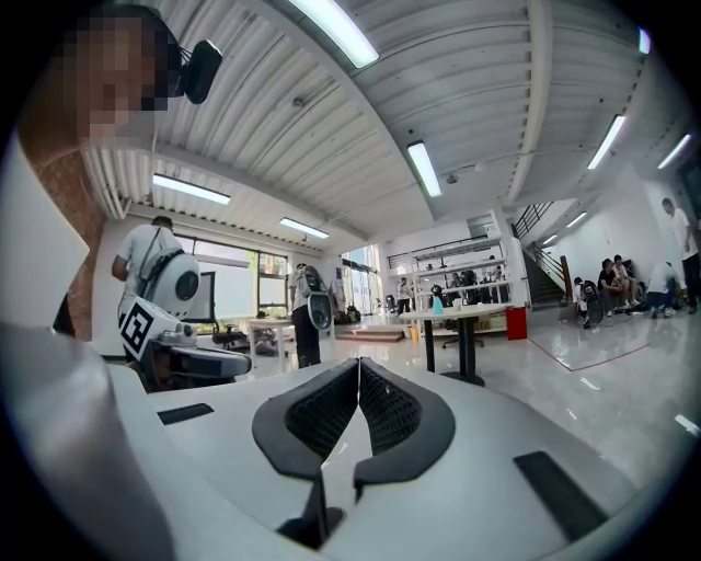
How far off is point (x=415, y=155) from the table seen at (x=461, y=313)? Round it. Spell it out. one hundred eighty-three centimetres
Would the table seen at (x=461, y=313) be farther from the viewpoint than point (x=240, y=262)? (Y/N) N
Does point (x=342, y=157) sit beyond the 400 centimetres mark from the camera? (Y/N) N
